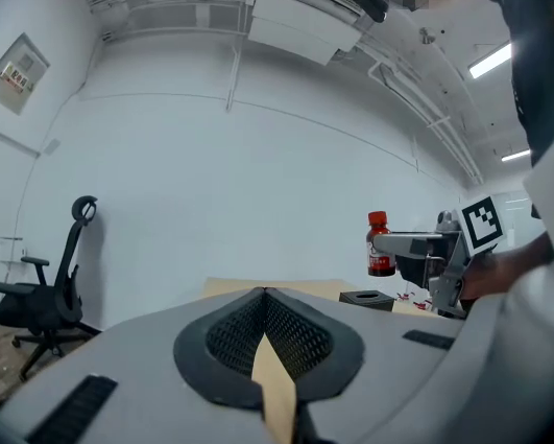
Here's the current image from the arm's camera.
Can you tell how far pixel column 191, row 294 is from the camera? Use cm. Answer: 93.2 cm
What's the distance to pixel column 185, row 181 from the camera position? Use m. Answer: 0.944 m
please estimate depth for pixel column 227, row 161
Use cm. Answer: 104.1 cm
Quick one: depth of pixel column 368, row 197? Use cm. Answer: 145.5 cm
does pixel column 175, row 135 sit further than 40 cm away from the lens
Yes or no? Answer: yes
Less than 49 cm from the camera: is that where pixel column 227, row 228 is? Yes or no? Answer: no
